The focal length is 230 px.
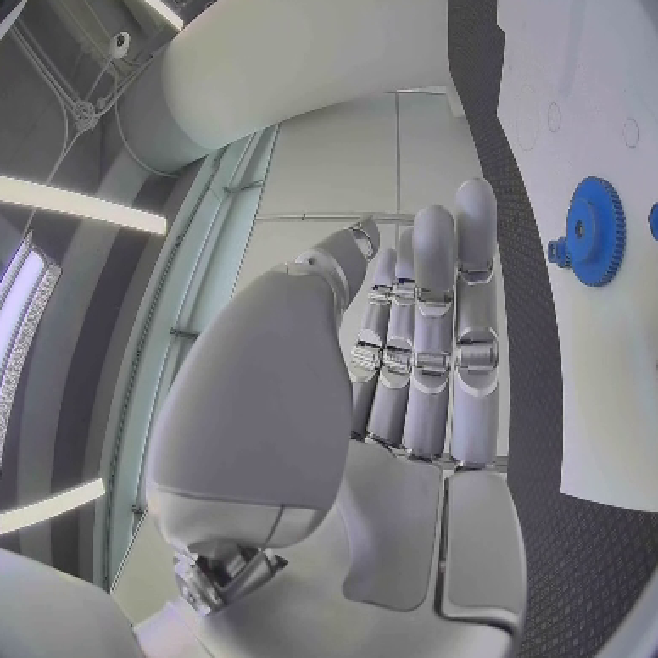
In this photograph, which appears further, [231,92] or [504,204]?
[231,92]

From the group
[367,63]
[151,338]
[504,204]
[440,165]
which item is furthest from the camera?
[151,338]

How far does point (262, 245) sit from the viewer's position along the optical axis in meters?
1.279

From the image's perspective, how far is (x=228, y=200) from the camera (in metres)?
2.047

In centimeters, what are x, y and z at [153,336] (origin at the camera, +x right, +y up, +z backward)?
(-130.9, -6.9, -142.8)

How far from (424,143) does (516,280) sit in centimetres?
122.5

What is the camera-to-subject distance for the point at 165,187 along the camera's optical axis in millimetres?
1601

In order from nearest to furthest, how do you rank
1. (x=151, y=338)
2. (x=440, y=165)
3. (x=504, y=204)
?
(x=504, y=204), (x=440, y=165), (x=151, y=338)

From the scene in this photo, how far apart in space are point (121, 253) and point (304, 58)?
1.657 metres

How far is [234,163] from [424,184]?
6.811 ft

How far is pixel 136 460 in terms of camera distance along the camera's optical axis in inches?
49.81

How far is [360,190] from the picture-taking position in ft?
3.842

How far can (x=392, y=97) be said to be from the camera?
48.67 inches

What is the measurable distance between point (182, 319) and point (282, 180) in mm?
1190

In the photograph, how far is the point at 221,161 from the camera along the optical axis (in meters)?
1.993

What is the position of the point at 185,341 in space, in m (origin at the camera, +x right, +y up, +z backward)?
(-1.096, -0.094, -1.567)

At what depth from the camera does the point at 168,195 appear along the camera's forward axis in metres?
1.629

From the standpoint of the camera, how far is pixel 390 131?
46.70 inches

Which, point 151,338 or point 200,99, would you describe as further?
point 151,338

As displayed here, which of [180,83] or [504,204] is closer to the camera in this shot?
[504,204]

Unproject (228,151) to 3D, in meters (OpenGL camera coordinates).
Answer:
(-1.087, 1.518, -2.038)

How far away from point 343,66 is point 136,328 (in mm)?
1803

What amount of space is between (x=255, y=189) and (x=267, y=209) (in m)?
0.879
